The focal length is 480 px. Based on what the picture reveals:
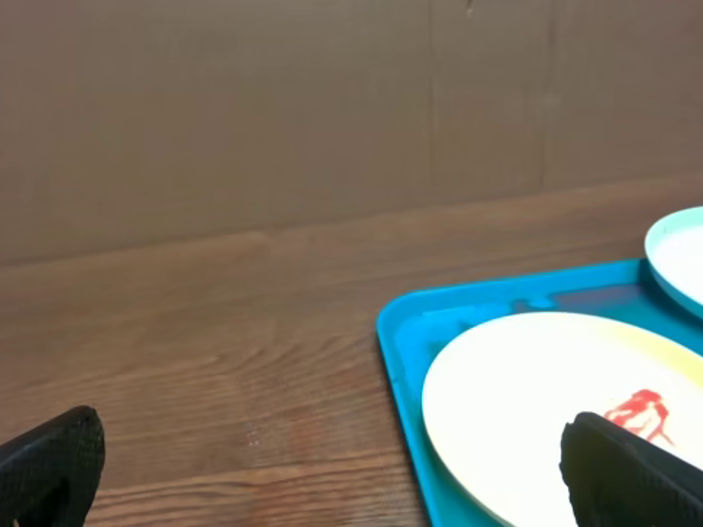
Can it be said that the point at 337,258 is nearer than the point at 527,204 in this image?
Yes

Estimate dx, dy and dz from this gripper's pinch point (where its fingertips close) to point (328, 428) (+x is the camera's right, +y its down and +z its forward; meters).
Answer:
(-0.011, 0.074, 0.216)

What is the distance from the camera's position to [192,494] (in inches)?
10.86

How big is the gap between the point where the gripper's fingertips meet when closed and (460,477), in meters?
0.18

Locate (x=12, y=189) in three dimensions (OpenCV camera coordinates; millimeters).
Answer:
(-412, -90, 559)

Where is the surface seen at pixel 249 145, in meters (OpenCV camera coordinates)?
(-0.123, -0.142, 0.571)

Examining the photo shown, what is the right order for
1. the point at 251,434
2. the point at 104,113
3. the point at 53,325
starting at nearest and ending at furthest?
the point at 251,434 < the point at 53,325 < the point at 104,113

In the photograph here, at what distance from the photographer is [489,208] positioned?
0.60 metres

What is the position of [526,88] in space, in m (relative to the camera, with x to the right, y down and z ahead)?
(0.212, -0.212, 0.583)

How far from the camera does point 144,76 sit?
52.3 centimetres

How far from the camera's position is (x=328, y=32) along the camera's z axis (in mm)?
528

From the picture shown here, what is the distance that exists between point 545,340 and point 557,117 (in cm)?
36.7

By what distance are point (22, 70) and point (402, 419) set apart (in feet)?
1.78

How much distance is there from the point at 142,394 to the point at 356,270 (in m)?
0.23

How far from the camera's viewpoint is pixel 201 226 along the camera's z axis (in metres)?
0.61

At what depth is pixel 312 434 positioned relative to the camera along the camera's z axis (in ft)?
1.01

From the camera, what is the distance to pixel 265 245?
563 mm

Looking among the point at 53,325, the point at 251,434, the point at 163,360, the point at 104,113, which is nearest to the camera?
the point at 251,434

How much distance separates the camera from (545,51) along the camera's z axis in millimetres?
567

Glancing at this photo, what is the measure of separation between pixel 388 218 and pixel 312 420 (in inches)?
13.02

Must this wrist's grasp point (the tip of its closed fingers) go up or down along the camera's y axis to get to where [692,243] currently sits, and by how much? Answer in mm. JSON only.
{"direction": "up", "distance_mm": 52}

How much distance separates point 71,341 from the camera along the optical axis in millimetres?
425

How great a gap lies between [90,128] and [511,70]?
0.50 metres

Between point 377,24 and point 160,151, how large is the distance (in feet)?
0.96

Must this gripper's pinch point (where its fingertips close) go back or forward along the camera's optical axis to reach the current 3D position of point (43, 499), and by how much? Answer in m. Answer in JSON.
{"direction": "back", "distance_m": 0.019}

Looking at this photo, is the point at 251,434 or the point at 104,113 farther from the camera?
the point at 104,113

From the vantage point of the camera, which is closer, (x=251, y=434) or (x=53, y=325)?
(x=251, y=434)
